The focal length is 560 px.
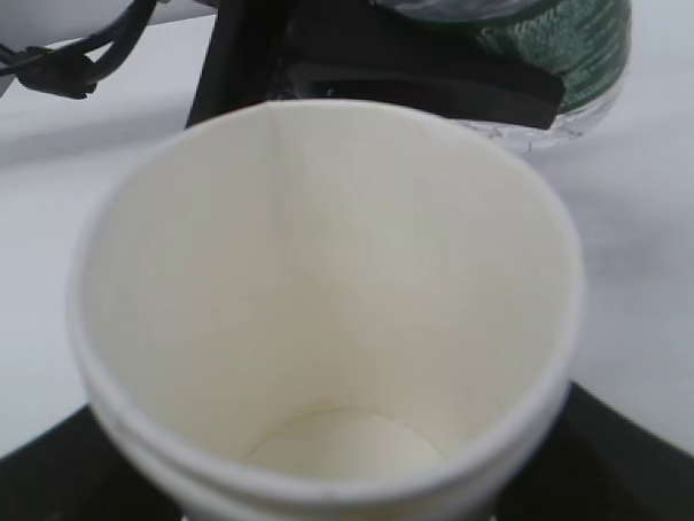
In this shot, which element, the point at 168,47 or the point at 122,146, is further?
the point at 168,47

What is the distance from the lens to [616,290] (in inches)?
8.43

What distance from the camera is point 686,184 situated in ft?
0.872

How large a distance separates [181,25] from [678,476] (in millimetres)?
684

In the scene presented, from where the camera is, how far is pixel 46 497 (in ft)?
0.208

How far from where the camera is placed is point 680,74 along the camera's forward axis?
369mm

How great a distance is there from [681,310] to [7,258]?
303 mm

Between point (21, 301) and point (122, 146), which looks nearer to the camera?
point (21, 301)

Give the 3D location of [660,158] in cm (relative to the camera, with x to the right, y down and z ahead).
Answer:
(15.9, -5.2, 28.7)

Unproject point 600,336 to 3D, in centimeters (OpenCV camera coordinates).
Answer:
(8.7, 2.6, 19.7)

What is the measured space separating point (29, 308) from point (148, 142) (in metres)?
0.167

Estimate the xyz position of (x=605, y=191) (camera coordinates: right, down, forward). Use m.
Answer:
(0.123, -0.033, 0.270)

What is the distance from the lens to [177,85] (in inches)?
18.70

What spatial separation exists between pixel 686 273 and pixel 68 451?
0.220 meters

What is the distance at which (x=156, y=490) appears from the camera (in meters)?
0.088

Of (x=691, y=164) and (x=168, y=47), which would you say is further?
(x=168, y=47)

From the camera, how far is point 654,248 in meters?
0.231

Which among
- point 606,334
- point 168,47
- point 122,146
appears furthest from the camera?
point 168,47

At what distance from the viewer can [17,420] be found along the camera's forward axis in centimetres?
20.2

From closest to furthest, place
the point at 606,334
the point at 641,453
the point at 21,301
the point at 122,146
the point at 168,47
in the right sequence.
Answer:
the point at 641,453, the point at 606,334, the point at 21,301, the point at 122,146, the point at 168,47

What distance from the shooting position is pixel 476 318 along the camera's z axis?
10.7 cm

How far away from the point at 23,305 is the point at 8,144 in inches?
8.59

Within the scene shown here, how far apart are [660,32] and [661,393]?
0.367m
